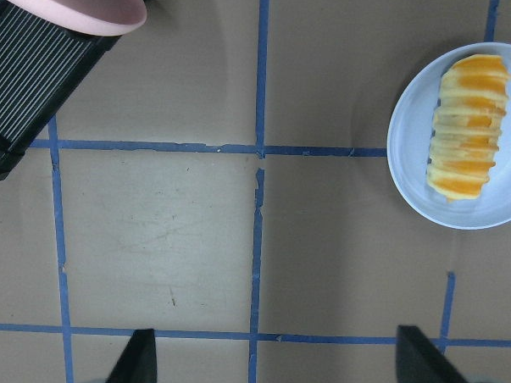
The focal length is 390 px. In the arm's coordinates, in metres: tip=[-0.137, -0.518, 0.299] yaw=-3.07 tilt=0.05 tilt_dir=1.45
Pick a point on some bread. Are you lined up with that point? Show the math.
Bread: pixel (465, 130)
Going straight down, the gripper lands at: (257, 201)
Gap right in the image: about 0.211 m
Gap up in the image: about 0.076 m
Image right, in the arm's axes = (cos(yaw), sin(yaw)) = (cos(-3.07), sin(-3.07)) = (-0.997, -0.072)
Image up, in the arm's axes = (-sin(yaw), cos(yaw)) = (0.072, -0.997)
Move = gap right * image right + gap up * image up = 0.211 * (-0.997, -0.072) + 0.076 * (0.072, -0.997) = (-0.205, -0.091) m
Goal = tip + move = (-0.137, -0.518) + (-0.205, -0.091) = (-0.342, -0.609) m
Distance to move = sqrt((-0.205)^2 + (-0.091)^2) = 0.224 m
Lined up (within 0.02 m)? 0.224 >= 0.02, so no
